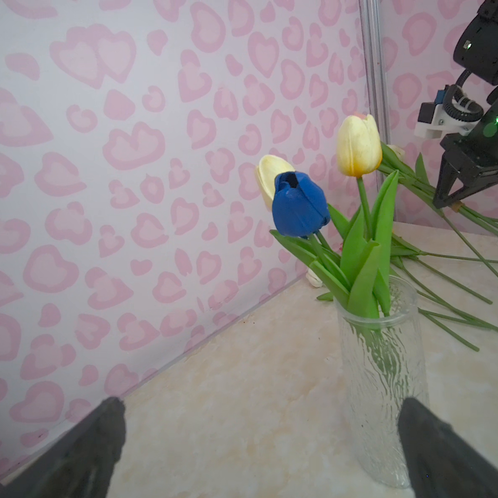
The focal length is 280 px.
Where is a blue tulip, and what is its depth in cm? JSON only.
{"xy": [300, 212], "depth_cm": 18.1}
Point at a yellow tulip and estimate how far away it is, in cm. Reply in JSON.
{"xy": [359, 154], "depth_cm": 21.8}
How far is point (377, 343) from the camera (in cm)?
23.1
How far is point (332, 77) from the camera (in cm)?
65.9
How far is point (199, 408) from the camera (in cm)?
44.1
